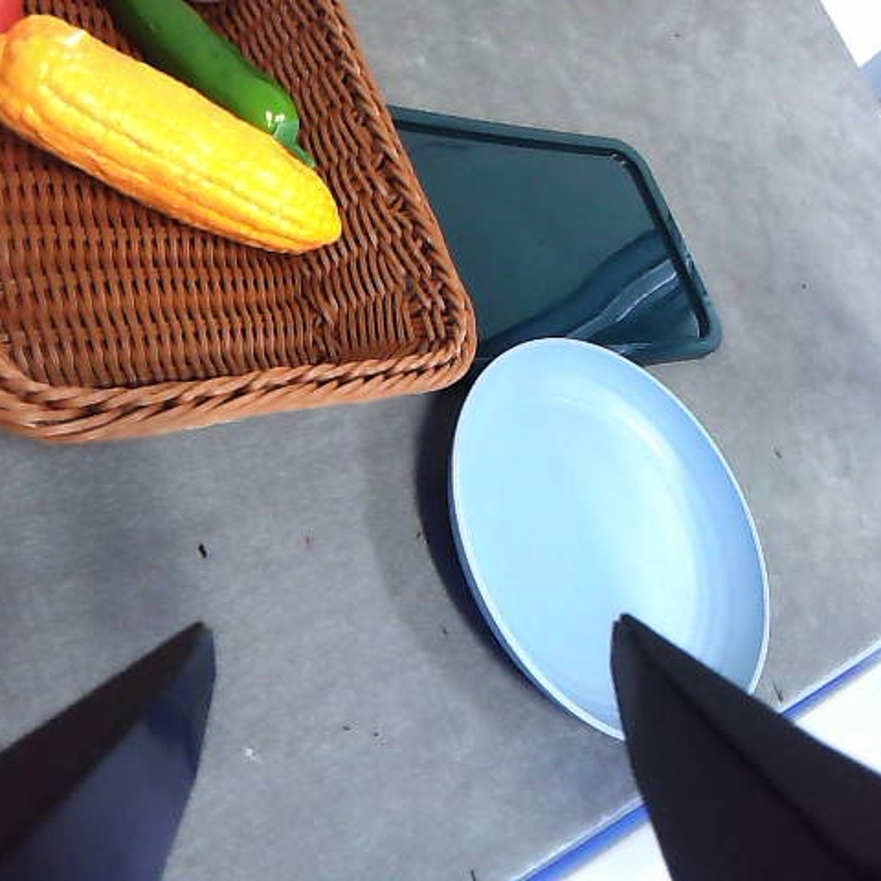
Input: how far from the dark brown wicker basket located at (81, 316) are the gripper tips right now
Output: 23.1 cm.
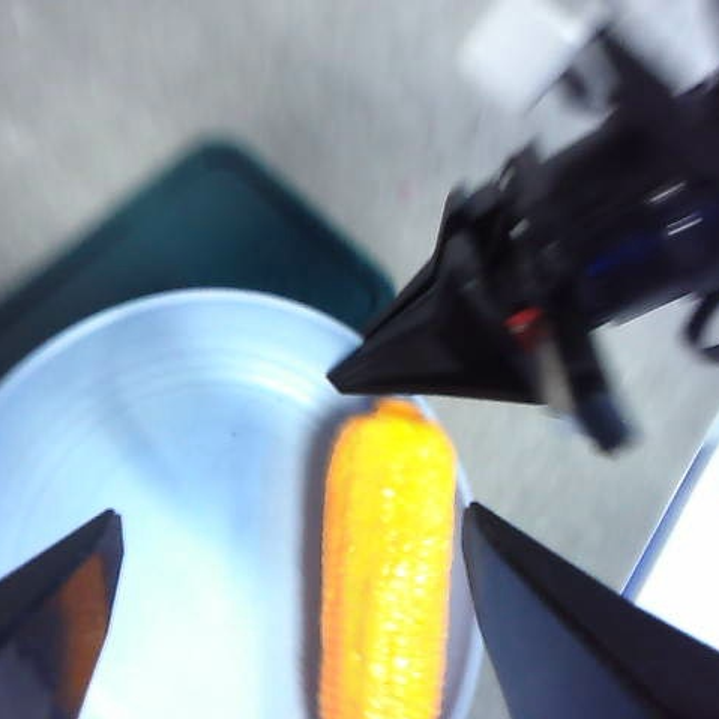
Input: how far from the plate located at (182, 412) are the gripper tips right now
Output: 16.3 cm.
